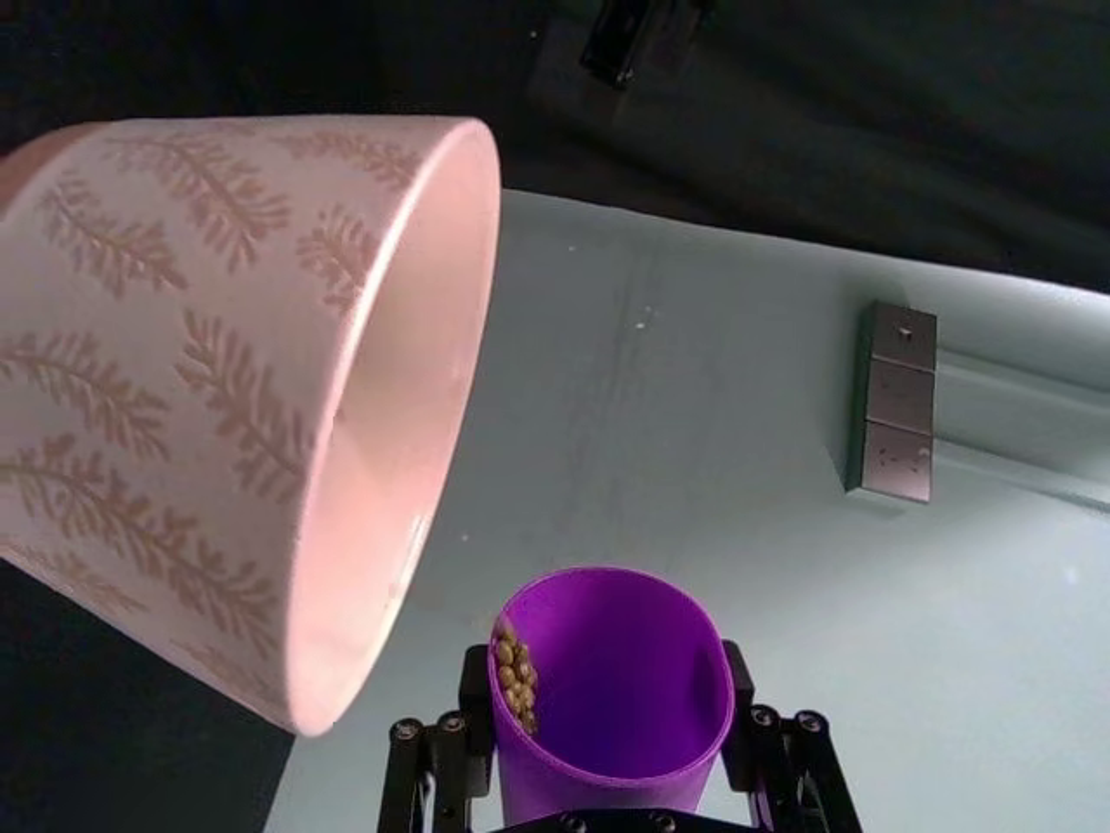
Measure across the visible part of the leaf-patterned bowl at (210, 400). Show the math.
True size ≈ 9.8 cm
Edge pixels: (249, 120), (249, 708)
Apparent size = 708 − 120 = 588 px
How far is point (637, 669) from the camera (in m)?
0.160
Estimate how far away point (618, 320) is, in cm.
88.4
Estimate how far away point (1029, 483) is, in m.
0.860
